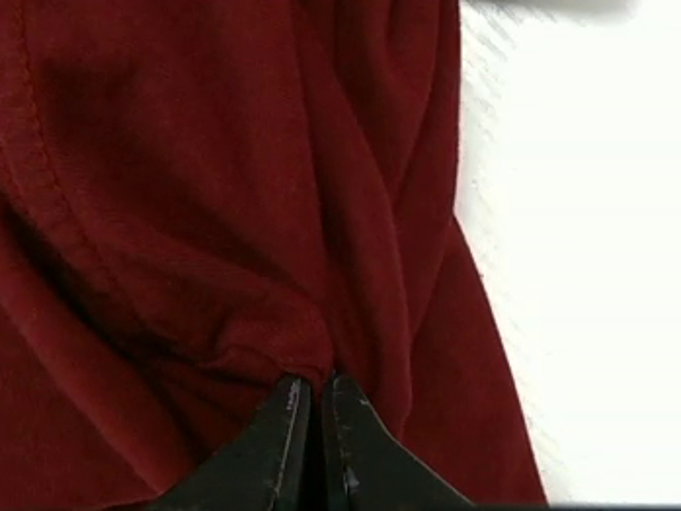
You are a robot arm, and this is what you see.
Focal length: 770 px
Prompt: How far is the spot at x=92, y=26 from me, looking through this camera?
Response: approx. 140 mm

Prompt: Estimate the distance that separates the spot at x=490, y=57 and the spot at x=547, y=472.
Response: approx. 114 mm

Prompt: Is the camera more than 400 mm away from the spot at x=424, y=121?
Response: no

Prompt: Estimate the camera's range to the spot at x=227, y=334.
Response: approx. 140 mm

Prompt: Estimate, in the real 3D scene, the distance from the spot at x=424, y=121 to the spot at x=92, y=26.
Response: approx. 77 mm

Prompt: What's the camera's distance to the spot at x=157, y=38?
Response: approx. 144 mm

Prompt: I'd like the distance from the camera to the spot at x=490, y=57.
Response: approx. 205 mm

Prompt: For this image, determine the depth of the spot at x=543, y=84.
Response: approx. 205 mm

